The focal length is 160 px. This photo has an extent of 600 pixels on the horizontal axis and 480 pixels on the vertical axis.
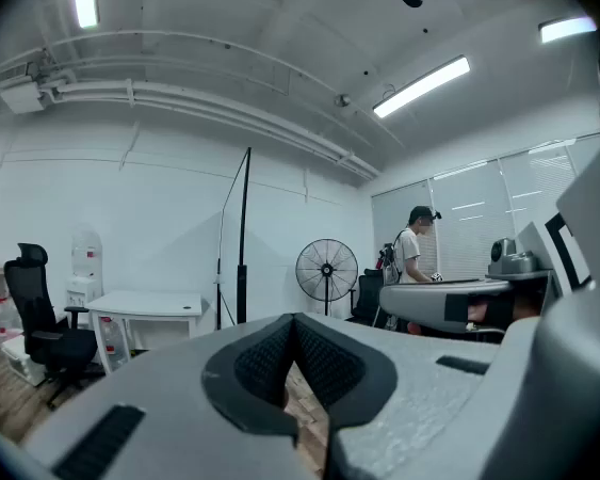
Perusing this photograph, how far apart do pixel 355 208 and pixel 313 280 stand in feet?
6.124

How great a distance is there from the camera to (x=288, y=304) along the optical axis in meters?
2.207

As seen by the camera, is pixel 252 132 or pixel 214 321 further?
pixel 252 132

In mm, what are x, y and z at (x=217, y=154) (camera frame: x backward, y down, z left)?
(-1797, -1129, 1066)

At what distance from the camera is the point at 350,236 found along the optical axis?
10.040 feet

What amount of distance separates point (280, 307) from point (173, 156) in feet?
7.955

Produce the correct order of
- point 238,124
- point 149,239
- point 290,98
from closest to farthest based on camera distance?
point 149,239
point 238,124
point 290,98

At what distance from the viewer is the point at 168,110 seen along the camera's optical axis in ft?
4.576

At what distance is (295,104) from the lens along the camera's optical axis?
6.733 feet

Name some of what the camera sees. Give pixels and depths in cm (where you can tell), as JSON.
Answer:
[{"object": "fan", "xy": [326, 272], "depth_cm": 216.4}, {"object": "table", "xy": [150, 306], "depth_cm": 90.1}, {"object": "office chair", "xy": [39, 322]}]

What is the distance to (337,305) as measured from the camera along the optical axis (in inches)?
103.32

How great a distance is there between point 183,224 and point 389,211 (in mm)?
3216

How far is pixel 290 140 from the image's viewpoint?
2.013 metres

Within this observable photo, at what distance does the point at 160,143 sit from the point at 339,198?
9.697 ft

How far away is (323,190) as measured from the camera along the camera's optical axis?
2767 mm

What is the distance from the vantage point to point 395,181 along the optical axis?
2.686 m

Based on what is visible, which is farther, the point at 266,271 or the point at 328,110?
the point at 328,110

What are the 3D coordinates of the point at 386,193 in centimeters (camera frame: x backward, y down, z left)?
(-282.5, -87.5, -165.5)
